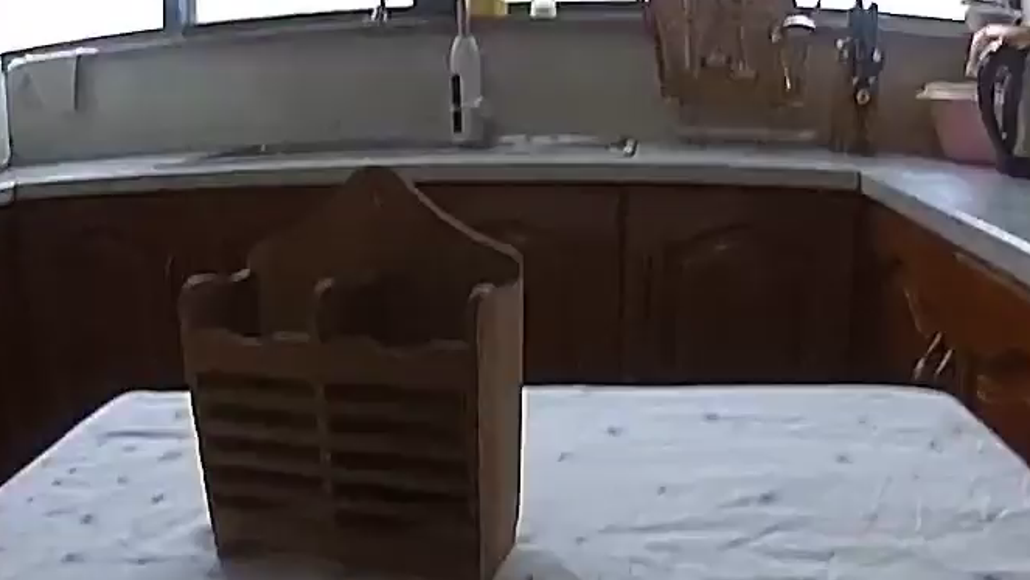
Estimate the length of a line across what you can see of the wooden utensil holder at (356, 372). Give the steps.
True size ≈ 18.2 cm
Edges: (347, 565), (354, 174)
Size in the image = √((354 - 347)² + (565 - 174)²) = 391 px
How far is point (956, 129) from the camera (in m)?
1.47
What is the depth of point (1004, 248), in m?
0.70
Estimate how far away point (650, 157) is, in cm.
135.5
